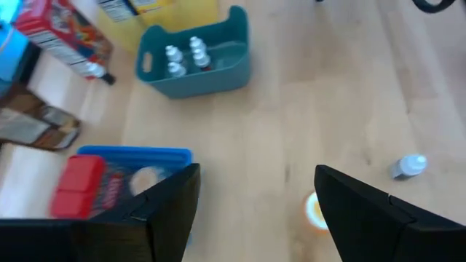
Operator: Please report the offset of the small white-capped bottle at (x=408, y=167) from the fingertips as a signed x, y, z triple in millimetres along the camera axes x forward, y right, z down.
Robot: (103, 148, 12)
